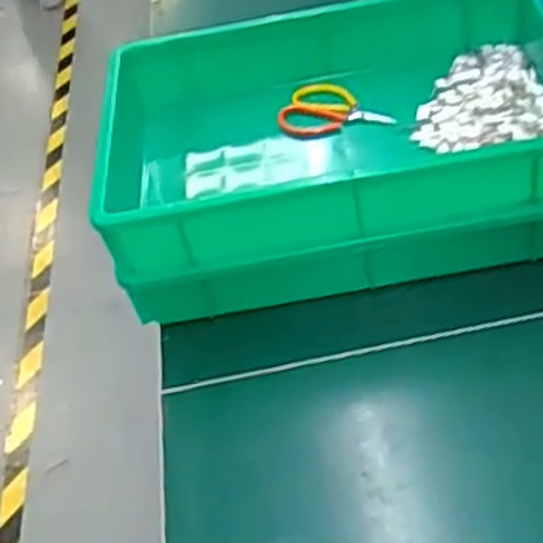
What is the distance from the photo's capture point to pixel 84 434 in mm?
1792

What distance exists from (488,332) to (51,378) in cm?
128.8

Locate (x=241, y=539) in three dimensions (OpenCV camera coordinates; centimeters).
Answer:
(-2.1, 19.0, 64.9)

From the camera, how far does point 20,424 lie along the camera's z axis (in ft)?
5.96

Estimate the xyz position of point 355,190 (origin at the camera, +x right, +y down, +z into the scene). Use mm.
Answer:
(68, -65, 730)

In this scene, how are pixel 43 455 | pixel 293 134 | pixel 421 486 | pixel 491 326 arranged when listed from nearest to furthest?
1. pixel 421 486
2. pixel 491 326
3. pixel 293 134
4. pixel 43 455

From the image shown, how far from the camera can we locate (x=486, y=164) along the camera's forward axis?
0.72 meters

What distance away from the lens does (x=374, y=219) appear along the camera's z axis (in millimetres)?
754

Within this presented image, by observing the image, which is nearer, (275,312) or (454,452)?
(454,452)

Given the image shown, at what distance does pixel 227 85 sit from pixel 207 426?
39.3cm

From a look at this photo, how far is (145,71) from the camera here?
37.35 inches

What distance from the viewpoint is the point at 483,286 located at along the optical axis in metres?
0.81

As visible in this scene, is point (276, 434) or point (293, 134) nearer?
point (276, 434)

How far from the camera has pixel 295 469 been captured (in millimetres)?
692

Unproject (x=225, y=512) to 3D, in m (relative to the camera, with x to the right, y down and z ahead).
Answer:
(-0.033, 0.176, 0.666)

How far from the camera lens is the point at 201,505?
26.43 inches

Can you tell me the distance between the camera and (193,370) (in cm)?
79.0

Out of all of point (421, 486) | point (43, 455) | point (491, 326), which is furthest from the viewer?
point (43, 455)

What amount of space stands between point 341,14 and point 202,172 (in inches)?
8.56

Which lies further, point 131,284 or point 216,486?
point 131,284

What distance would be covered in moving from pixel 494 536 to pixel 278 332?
26.4 centimetres

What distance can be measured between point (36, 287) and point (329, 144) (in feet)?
4.82

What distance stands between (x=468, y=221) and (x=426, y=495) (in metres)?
0.23
